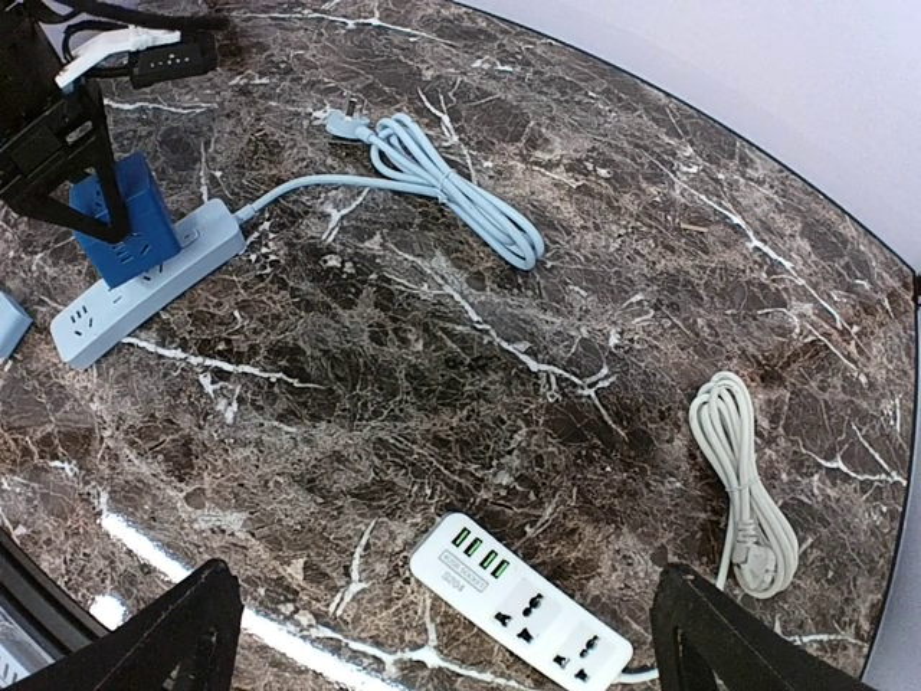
<question>Suppose the white power strip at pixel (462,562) is to be moved into the blue cube socket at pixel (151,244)'s column of the photo. Is the needed shift toward the left?</question>
<answer>yes</answer>
<question>Turn this picture upside down. Is the blue cube socket then on the right or left of the white power strip?</question>
<answer>right</answer>
